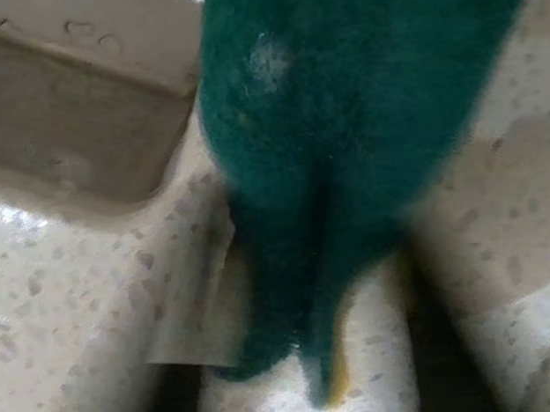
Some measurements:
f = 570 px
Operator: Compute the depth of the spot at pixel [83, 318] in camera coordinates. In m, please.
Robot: Close to 0.138 m.
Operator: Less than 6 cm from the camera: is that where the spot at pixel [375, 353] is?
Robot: no
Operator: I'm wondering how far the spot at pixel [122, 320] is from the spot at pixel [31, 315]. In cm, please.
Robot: My estimate is 2.3 cm.
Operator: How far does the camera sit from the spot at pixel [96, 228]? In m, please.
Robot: 0.133 m or so.
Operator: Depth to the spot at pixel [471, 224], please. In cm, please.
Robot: It's 13.6 cm away.
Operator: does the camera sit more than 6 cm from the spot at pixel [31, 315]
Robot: yes
